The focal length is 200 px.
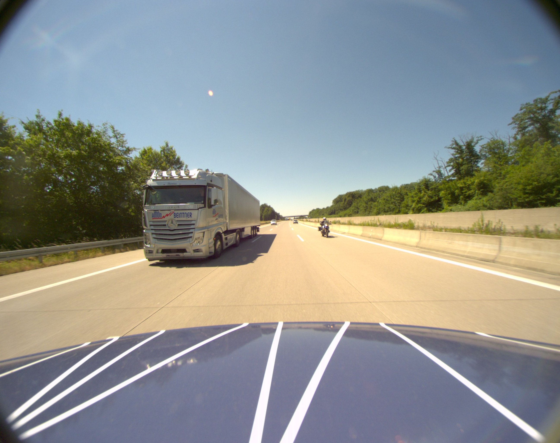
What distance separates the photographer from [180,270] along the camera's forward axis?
7.05 meters

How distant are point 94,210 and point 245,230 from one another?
11167mm

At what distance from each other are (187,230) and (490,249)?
10259 mm

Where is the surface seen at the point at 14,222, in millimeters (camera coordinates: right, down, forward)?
(-13930, -84, 10268)

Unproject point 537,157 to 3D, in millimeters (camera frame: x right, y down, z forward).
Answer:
(37780, -9689, 29019)

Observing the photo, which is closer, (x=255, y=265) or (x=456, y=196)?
(x=255, y=265)

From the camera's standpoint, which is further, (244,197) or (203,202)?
(244,197)

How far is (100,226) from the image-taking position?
14902 millimetres

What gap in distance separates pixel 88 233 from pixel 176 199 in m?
10.6

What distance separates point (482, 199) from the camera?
100ft

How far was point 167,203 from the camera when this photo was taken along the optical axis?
8.60 m

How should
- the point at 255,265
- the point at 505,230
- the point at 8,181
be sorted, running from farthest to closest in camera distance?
the point at 8,181, the point at 505,230, the point at 255,265

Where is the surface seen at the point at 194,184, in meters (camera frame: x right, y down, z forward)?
(-3.23, -1.45, 7.36)

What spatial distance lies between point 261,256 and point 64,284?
255 inches

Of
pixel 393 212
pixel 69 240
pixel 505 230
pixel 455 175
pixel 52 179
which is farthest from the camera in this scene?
pixel 455 175

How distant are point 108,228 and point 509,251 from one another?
74.1 feet

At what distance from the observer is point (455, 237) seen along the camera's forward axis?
7643 mm

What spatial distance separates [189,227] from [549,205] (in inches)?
1524

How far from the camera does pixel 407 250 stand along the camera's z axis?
31.7 feet

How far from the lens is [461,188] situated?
35.7 m

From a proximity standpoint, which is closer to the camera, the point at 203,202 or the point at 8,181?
the point at 203,202

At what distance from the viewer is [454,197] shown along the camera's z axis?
116 ft

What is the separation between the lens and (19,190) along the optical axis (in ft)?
33.7
